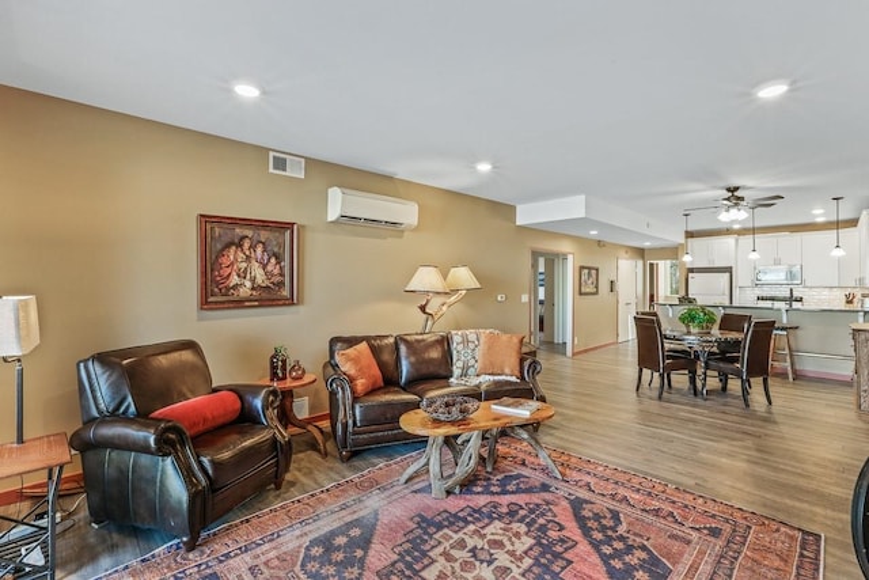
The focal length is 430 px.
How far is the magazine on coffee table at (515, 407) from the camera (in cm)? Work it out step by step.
Edge pixels: (492, 404), (539, 409)
Actual size ≈ 33.0 cm
Apparent size = sqrt((539 - 492)^2 + (409 - 404)^2) = 47 px
Depth = focal length * actual size / apparent size = 430 * 33.0 / 47 = 301.9 cm
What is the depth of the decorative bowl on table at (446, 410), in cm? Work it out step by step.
Edge pixels: (420, 406), (479, 406)
Actual size ≈ 38.4 cm
Apparent size = 479 - 420 = 59 px
Depth = focal length * actual size / apparent size = 430 * 38.4 / 59 = 279.9 cm
